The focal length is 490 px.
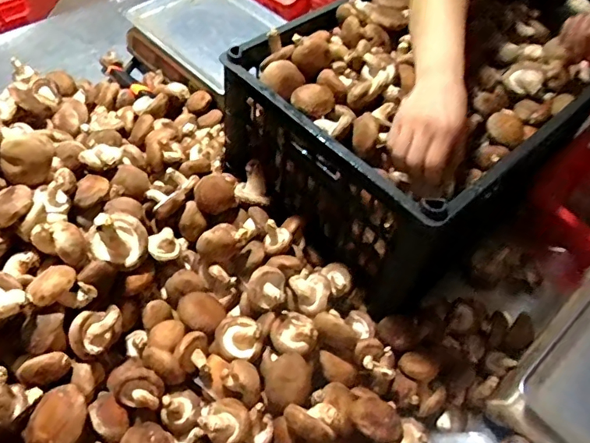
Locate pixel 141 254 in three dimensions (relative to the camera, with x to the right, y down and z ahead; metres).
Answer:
(-0.191, 0.041, 0.607)

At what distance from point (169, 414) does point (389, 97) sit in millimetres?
466

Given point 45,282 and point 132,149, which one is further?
point 132,149

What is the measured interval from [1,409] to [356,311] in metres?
0.414

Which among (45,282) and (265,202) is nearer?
(45,282)

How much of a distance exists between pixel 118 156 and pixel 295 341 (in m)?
0.345

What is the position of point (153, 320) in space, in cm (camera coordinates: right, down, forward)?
(-17.6, 12.3, 61.2)

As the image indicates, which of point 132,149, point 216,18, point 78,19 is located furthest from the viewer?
point 78,19

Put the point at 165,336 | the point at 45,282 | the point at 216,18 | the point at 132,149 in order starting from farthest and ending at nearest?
the point at 216,18
the point at 132,149
the point at 165,336
the point at 45,282

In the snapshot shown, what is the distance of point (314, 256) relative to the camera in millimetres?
700

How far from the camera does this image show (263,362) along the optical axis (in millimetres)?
596

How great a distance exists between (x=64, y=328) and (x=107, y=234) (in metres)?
0.111

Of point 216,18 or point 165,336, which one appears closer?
point 165,336

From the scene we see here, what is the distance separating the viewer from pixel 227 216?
73.5 cm

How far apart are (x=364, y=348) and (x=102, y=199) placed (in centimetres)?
38.7

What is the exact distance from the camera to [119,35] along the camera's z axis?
106.4cm

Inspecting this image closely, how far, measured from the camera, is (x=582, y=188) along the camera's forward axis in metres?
0.949

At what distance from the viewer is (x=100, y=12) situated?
43.42 inches

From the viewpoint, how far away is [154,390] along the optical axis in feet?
1.799

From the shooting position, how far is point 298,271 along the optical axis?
2.122 ft

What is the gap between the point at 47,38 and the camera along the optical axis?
3.263ft

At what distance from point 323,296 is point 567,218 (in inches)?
17.85

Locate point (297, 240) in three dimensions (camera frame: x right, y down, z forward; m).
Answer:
(0.003, 0.027, 0.686)
